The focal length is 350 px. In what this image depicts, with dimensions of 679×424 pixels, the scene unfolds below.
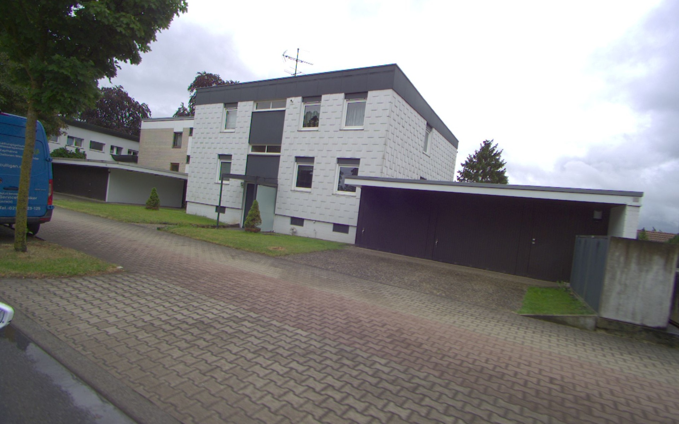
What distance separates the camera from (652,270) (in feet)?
17.1

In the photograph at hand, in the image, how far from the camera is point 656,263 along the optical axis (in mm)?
5197

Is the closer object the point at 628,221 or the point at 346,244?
the point at 628,221

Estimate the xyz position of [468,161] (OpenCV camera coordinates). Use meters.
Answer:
(13.50, -6.14, 36.97)

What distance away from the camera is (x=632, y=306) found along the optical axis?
532 cm

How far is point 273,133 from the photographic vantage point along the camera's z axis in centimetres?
1736

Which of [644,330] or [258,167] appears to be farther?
[258,167]

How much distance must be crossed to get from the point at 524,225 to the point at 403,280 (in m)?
4.57

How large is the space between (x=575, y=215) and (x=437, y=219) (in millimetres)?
3735

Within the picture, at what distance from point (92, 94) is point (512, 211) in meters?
10.6

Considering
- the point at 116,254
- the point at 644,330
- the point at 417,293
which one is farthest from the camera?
the point at 116,254

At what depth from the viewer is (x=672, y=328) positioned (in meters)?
5.48

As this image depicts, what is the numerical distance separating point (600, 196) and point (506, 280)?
2896 mm

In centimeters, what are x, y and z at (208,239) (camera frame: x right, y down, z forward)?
(-408, 53, 1074)

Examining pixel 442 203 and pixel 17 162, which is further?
pixel 442 203

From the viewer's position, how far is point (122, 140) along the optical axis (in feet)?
156

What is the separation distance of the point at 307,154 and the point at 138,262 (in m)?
10.2

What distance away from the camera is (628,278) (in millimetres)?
5353

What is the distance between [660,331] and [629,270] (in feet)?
2.97

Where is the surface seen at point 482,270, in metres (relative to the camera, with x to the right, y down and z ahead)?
(4.21, 1.41, 10.39)

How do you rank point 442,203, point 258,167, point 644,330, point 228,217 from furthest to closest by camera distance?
point 228,217 > point 258,167 > point 442,203 > point 644,330

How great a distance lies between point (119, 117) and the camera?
6205 cm

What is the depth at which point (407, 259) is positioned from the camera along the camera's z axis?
1115 centimetres
